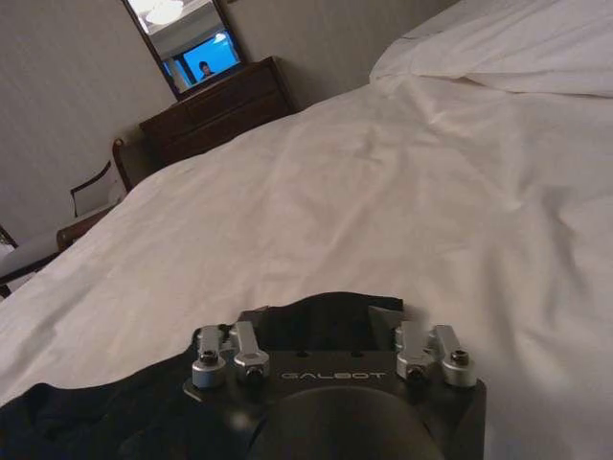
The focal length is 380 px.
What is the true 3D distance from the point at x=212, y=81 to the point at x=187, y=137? Looks like 62cm.
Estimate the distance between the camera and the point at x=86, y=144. That's 344cm.
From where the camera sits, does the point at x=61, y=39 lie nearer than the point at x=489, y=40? no
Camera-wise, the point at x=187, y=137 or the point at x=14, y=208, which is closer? It looks like the point at x=187, y=137 is nearer.
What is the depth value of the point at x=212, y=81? I'd estimate 319cm.
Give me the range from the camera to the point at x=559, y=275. Roughly 20cm.
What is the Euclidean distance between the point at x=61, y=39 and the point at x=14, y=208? Best guess: 173cm.
